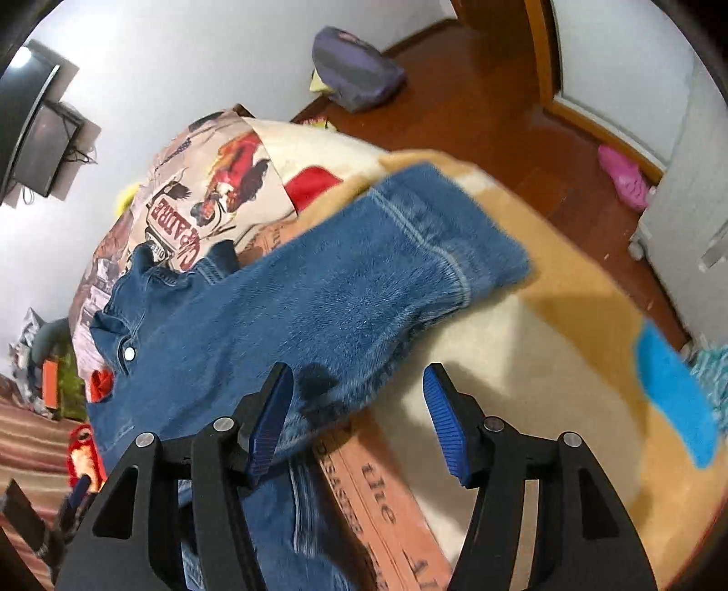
How far from the camera would you say point (299, 259) is in cm? Number only.
15.7
For this image, determine the depth of the sleeve at (387, 282). Use cm. Number only. It may not be in the frame, in which case answer 'unknown'.
13.3
